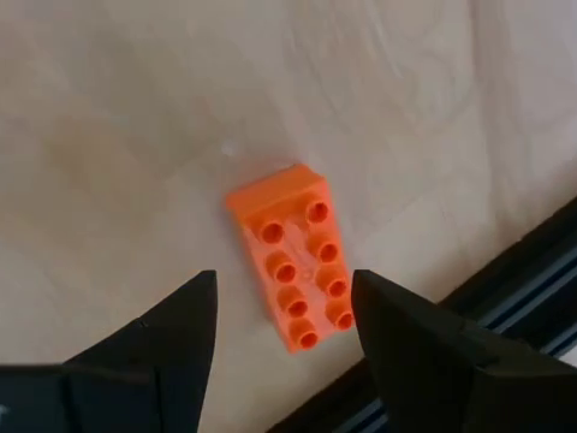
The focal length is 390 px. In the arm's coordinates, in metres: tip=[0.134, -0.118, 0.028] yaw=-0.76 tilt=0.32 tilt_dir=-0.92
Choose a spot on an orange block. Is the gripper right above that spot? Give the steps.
Orange block: pixel (296, 271)
Where the gripper would land: (255, 244)
Gap right in the image ≈ 0.015 m
Gap up in the image ≈ -0.011 m
Image right, in the arm's axes = (cos(yaw), sin(yaw)) = (cos(-0.76), sin(-0.76)) = (0.725, -0.689)
Image up, in the arm's axes = (-sin(yaw), cos(yaw)) = (0.689, 0.725)
Move = gap right × image right + gap up × image up = 0.015 × (0.725, -0.689) + (-0.011) × (0.689, 0.725) = (0.003, -0.018) m
Goal = tip + move = (0.134, -0.118) + (0.003, -0.018) = (0.137, -0.136) m
Distance to move = √(0.003² + (-0.018)²) = 0.018 m
Lined up (within 0.02 m)? 0.018 < 0.02, so yes
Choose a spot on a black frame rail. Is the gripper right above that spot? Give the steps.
Black frame rail: pixel (534, 325)
Where the gripper would land: (255, 244)
Gap right in the image ≈ 0.156 m
Gap up in the image ≈ -0.073 m
Image right, in the arm's axes = (cos(yaw), sin(yaw)) = (cos(-0.76), sin(-0.76)) = (0.725, -0.689)
Image up, in the arm's axes = (-sin(yaw), cos(yaw)) = (0.689, 0.725)
Move = gap right × image right + gap up × image up = 0.156 × (0.725, -0.689) + (-0.073) × (0.689, 0.725) = (0.063, -0.160) m
Goal = tip + move = (0.134, -0.118) + (0.063, -0.160) = (0.197, -0.278) m
Distance to move = √(0.063² + (-0.160)²) = 0.172 m
Lined up (within 0.02 m)? 0.172 ≥ 0.02, so no
